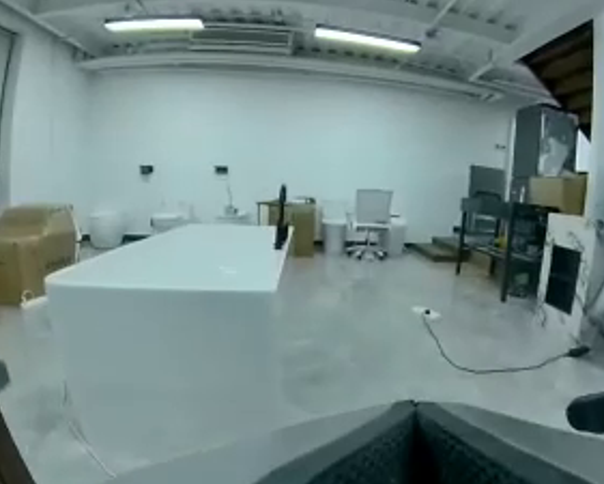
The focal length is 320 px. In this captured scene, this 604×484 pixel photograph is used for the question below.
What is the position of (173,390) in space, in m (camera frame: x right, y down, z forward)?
(-0.399, 0.429, 0.950)

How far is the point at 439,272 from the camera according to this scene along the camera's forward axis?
3409 mm

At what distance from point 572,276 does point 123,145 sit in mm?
5554

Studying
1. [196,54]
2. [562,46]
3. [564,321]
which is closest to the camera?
[564,321]

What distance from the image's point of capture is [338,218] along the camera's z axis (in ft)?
14.940

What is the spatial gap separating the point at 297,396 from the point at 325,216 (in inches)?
136.69

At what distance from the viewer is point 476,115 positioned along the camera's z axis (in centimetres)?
439.4

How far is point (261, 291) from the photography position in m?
0.905

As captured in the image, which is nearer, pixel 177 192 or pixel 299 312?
pixel 299 312

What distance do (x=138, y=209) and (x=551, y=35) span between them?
561.3 centimetres

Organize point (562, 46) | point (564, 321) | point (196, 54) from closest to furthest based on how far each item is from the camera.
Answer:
point (564, 321)
point (562, 46)
point (196, 54)

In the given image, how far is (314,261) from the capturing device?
3.889 metres

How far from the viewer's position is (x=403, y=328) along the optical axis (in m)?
1.946

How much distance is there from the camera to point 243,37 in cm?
374.4

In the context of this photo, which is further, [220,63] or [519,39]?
[220,63]

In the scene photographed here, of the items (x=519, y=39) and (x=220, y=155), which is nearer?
(x=519, y=39)

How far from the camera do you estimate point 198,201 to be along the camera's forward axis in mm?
4779

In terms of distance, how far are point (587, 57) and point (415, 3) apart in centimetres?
195.9

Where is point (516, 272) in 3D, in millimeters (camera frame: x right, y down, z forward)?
(1924, 281, 2509)

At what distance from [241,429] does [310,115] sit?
4.283 m

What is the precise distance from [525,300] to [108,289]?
286.6 centimetres

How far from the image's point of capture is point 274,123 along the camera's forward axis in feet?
15.001

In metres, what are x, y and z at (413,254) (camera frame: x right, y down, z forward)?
(1.529, 0.180, 4.331)
